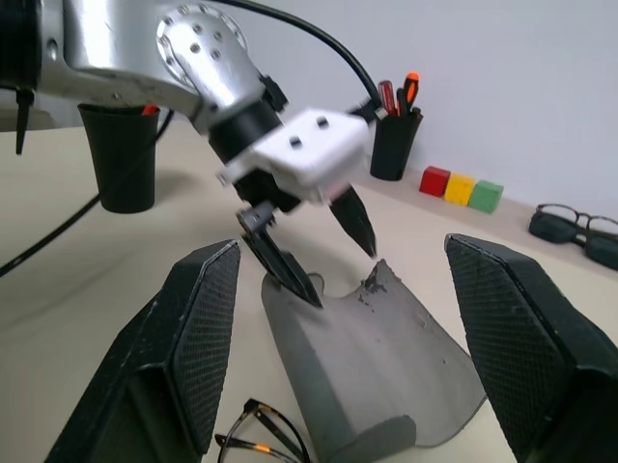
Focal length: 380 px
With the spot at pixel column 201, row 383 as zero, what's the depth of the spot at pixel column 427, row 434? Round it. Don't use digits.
sixteen centimetres

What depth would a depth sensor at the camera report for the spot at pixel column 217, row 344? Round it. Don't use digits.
eight centimetres

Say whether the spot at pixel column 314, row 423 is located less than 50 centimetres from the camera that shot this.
yes

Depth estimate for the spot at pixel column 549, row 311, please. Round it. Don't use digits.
six centimetres

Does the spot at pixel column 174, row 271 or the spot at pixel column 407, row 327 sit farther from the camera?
the spot at pixel column 407, row 327

